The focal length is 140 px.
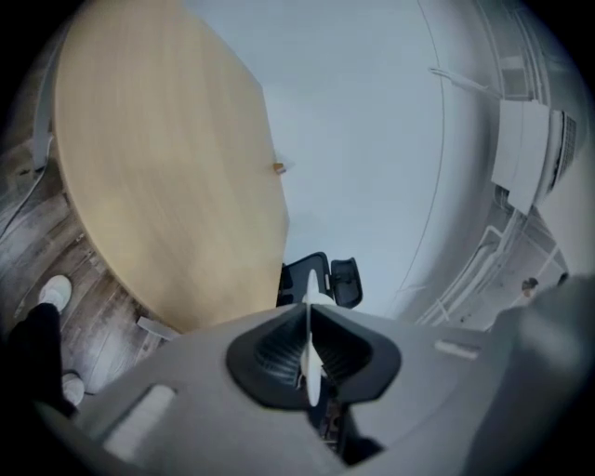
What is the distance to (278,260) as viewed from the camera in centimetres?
72.2

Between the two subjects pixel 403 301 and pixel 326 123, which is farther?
pixel 403 301

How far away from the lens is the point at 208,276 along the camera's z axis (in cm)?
24.5

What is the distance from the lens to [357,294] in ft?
2.484

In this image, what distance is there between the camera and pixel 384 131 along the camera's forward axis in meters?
0.784

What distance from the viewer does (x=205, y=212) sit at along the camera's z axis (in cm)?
25.6

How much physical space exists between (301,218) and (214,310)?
0.994 meters

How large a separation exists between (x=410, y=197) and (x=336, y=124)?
905 mm

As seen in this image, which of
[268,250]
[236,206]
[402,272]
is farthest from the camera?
[402,272]

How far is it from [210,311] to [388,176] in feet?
4.312

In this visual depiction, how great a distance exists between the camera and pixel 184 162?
0.194 m

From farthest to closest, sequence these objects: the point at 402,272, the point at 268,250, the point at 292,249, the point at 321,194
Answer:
1. the point at 402,272
2. the point at 292,249
3. the point at 321,194
4. the point at 268,250

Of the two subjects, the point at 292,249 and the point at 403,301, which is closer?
the point at 292,249

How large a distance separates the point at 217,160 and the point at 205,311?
13.48 inches

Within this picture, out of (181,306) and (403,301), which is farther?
(403,301)

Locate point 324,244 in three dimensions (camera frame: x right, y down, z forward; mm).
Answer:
(232, 67, 1319)

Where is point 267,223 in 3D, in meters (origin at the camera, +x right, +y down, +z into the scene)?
(-0.152, -0.062, 0.629)

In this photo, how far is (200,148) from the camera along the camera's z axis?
9.11 inches

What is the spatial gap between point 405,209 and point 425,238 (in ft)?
1.872

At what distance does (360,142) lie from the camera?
84.1cm

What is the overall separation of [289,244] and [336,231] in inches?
17.63

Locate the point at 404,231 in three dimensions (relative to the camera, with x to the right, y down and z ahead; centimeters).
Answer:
(108.6, -5.3, 126.5)

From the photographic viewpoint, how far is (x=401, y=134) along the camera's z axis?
2.565 ft
